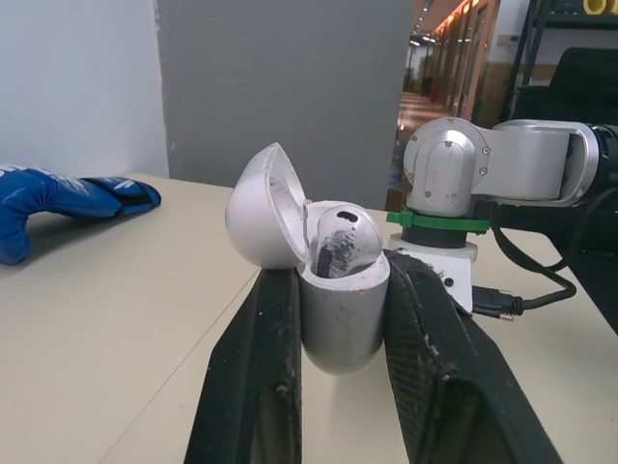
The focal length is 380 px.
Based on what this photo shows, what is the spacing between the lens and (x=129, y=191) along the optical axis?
567 mm

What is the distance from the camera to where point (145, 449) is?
244 millimetres

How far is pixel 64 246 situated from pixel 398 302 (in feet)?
1.737

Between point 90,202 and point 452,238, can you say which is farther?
point 90,202

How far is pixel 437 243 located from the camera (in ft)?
0.881

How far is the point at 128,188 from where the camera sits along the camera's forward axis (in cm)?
57.0

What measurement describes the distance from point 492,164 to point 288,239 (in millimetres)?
219

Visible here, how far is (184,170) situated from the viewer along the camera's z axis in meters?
0.880

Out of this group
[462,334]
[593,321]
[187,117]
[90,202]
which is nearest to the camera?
[462,334]

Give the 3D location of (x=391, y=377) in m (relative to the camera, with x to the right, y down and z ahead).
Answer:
(0.017, 0.030, 0.078)

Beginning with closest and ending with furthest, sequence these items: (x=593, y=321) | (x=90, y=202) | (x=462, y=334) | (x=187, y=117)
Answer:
(x=462, y=334)
(x=593, y=321)
(x=90, y=202)
(x=187, y=117)

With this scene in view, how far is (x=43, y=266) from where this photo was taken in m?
0.440

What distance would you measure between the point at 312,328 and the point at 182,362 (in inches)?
10.73

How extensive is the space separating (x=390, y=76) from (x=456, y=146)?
0.574m

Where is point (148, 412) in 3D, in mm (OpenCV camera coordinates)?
(-117, 128, 269)

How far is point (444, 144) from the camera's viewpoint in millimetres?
251

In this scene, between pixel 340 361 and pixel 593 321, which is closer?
pixel 340 361

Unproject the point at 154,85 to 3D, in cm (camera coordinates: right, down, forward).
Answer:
(-33.3, -31.3, 79.5)

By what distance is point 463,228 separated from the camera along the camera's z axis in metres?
0.263

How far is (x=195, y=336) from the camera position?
1.126ft

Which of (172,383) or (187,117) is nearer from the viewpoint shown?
(172,383)
